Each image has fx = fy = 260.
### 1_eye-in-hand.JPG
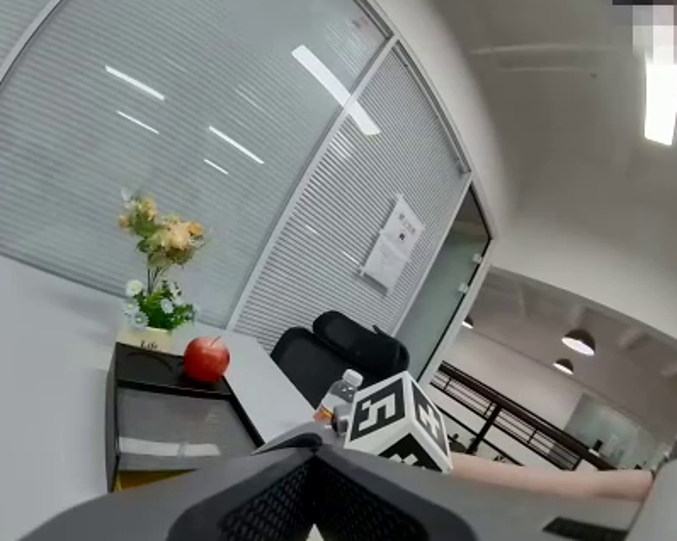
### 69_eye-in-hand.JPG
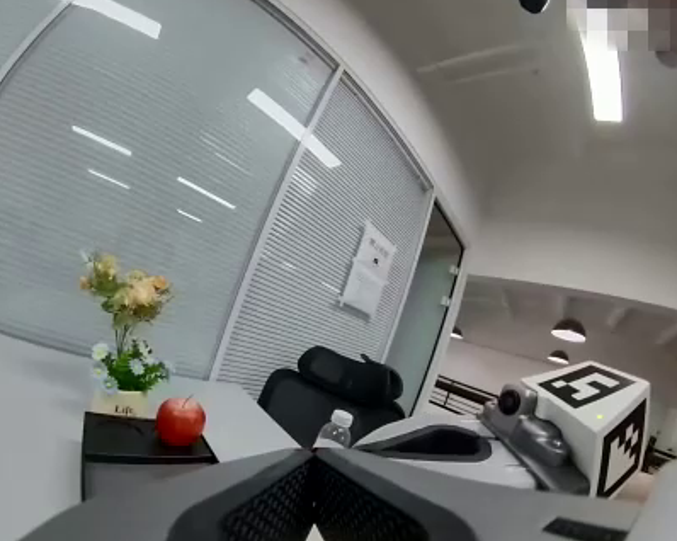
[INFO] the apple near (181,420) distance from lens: 30.1 cm
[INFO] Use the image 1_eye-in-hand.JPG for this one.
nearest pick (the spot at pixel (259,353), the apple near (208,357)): the apple near (208,357)
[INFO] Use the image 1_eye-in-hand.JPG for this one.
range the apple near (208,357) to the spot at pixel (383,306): 133.7 cm
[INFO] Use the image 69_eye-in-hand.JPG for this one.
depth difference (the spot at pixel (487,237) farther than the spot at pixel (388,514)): 255.7 cm
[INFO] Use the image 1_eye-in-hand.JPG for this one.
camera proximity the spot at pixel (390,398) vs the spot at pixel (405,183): the spot at pixel (390,398)
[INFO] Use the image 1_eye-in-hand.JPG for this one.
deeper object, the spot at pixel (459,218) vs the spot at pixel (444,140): the spot at pixel (459,218)
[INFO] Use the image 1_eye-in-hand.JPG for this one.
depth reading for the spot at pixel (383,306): 161.0 cm
